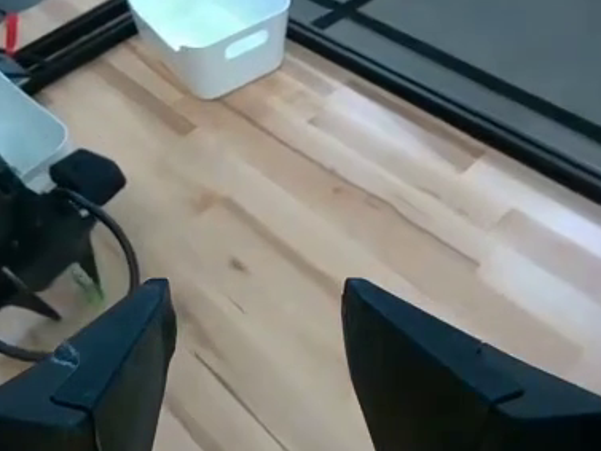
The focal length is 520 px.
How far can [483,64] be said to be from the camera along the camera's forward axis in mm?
1931

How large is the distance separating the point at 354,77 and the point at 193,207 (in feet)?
0.847

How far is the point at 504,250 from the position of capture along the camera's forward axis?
0.490 meters

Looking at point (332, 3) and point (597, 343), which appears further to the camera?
point (332, 3)

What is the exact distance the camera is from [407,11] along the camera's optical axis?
2.122 meters

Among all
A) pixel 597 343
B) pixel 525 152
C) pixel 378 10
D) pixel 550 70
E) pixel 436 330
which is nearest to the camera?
pixel 436 330

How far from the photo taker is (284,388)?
41.0 cm

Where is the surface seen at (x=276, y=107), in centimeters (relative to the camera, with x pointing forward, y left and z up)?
(59.7, 2.9, 13.5)

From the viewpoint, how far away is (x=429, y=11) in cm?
211.9

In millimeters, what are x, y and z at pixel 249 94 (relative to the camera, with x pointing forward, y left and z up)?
(610, 61, 154)

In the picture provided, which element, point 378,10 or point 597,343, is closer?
point 597,343

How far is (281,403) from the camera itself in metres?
0.403

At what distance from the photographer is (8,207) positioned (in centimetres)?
28.3

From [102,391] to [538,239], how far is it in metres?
0.496

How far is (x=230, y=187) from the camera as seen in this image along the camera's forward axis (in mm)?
528

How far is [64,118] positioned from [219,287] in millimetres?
305

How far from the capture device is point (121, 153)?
554 mm

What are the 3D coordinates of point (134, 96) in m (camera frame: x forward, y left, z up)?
(0.609, 0.202, 0.158)

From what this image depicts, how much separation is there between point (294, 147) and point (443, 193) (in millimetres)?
156

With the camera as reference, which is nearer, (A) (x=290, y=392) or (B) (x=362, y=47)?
(A) (x=290, y=392)

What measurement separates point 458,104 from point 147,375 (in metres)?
0.558

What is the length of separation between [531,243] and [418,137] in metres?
0.153

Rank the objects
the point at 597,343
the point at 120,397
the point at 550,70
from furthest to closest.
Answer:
the point at 550,70 > the point at 597,343 > the point at 120,397
